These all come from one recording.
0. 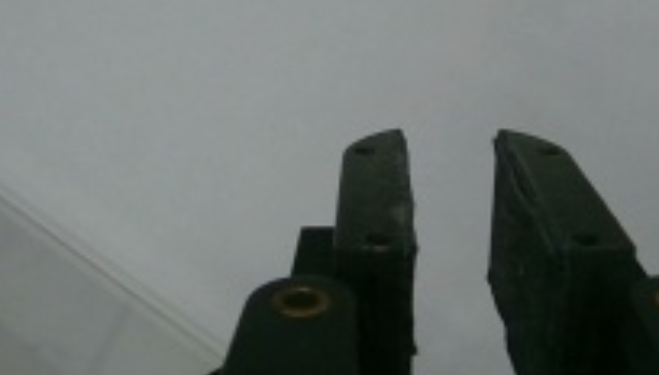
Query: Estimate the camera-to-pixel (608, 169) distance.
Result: Close to 0.181 m.
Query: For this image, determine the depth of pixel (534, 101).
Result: Pixel (534, 101) sits about 0.192 m away.
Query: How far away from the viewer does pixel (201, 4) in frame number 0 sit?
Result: Somewhere near 0.218 m.
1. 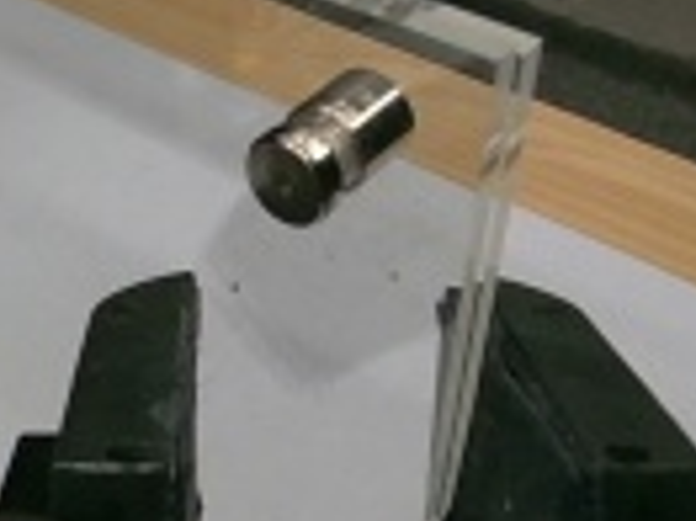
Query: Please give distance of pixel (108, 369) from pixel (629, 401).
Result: Roughly 0.038 m in a straight line.
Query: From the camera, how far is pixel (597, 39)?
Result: Pixel (597, 39) sits about 1.493 m away.
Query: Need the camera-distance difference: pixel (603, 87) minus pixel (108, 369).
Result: It's 1.364 m deeper.
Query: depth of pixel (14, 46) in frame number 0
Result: I'd say 0.219 m.
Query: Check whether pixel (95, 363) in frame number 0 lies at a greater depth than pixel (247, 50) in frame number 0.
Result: no
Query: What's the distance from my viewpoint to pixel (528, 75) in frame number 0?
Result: The camera is 0.195 m from pixel (528, 75) in frame number 0.
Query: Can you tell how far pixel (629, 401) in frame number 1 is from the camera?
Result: Pixel (629, 401) in frame number 1 sits about 0.085 m away.
